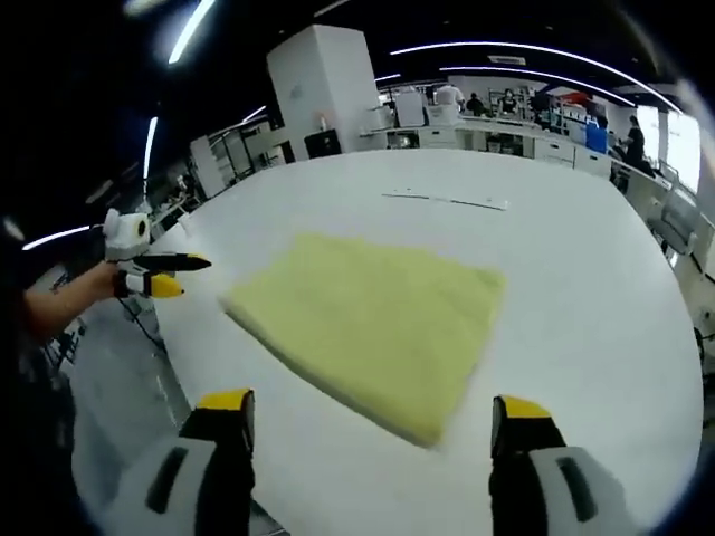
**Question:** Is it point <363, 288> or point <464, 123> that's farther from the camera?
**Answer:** Point <464, 123>

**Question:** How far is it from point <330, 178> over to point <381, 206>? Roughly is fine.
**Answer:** About 41cm

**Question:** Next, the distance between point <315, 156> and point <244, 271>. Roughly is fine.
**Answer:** About 259cm

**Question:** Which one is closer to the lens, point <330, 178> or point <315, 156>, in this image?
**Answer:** Point <330, 178>

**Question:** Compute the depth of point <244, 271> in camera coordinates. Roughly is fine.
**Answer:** About 41cm

